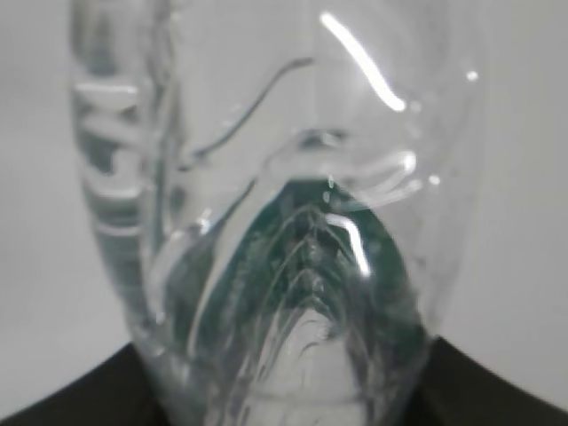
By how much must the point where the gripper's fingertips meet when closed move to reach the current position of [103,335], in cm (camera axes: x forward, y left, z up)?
(37.1, 20.3, -12.9)

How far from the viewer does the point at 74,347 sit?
1.506ft

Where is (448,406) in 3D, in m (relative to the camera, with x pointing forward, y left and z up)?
(0.062, -0.023, -0.029)

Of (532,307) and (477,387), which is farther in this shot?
(532,307)

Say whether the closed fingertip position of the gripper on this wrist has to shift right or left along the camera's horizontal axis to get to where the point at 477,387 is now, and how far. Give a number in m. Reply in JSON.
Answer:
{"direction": "right", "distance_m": 0.030}

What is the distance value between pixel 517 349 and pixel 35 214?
1.356 feet

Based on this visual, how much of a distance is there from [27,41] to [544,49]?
1.367 ft

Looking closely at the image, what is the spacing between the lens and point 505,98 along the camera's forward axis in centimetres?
35.3

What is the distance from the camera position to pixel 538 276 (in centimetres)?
33.5

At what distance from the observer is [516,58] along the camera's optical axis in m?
0.353

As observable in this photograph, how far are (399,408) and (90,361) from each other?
0.490 metres

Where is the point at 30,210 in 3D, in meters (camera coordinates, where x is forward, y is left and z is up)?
(0.383, 0.223, -0.012)

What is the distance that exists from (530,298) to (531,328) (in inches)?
0.88

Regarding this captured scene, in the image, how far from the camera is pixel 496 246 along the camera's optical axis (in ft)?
1.129

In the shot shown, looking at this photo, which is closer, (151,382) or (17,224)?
(151,382)

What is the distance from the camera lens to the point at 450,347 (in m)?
0.080

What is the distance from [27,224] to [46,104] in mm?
106

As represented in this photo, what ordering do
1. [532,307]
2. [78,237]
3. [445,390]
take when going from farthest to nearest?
[78,237], [532,307], [445,390]

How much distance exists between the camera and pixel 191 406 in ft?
0.289

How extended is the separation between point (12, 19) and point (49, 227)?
0.585ft

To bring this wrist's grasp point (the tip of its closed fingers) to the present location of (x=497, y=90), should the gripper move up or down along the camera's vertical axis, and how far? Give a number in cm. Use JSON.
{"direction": "up", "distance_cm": 11.2}

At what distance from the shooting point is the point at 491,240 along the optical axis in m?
0.346

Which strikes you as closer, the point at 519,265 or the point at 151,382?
the point at 151,382

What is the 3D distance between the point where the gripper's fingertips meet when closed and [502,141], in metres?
0.297

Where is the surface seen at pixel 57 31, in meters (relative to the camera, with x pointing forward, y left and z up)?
(0.384, 0.200, 0.145)

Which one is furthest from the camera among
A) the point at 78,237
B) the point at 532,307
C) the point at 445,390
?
the point at 78,237

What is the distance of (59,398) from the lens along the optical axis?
2.58 inches
